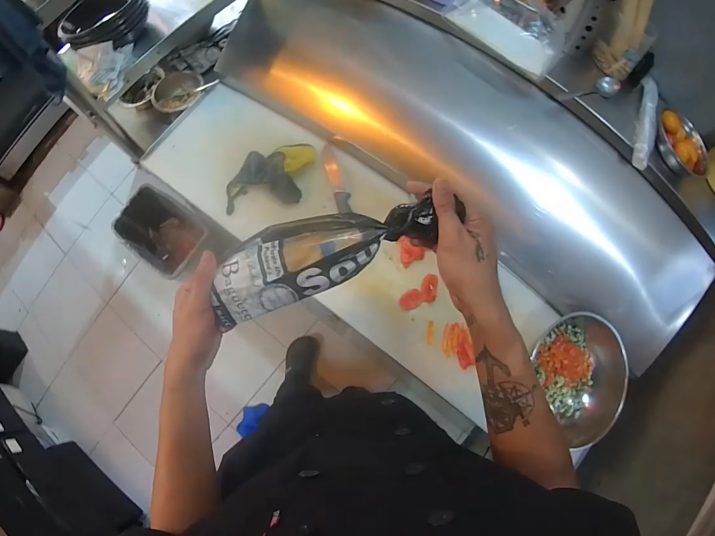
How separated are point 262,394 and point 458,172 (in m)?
1.115

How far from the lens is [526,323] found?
27.92 inches

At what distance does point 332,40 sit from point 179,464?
2.893 feet

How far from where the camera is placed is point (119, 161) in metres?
1.655

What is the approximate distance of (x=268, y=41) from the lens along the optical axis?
0.786m

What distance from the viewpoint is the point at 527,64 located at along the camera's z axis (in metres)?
0.569

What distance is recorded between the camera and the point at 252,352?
58.95 inches

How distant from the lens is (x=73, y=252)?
5.017 feet

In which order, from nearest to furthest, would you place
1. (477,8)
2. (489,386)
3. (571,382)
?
(489,386) → (477,8) → (571,382)

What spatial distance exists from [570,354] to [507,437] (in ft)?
1.172

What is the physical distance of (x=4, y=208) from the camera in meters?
1.493

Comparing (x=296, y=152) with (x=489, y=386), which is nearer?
(x=489, y=386)

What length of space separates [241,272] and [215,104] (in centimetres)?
59.0

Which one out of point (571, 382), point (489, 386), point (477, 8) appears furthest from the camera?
point (571, 382)

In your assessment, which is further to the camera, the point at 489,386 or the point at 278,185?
the point at 278,185

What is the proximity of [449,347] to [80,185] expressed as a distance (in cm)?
194.6

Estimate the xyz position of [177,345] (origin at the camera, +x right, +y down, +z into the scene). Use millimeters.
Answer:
(-209, 92, 416)

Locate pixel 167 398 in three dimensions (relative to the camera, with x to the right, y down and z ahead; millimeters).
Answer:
(-221, 157, 405)

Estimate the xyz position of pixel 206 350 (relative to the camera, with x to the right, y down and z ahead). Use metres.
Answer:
(-0.180, 0.100, 0.437)

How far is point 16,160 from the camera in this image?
1453mm

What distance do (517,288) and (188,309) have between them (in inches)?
23.88

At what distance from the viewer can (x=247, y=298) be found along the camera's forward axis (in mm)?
430

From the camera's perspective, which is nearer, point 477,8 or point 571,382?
point 477,8
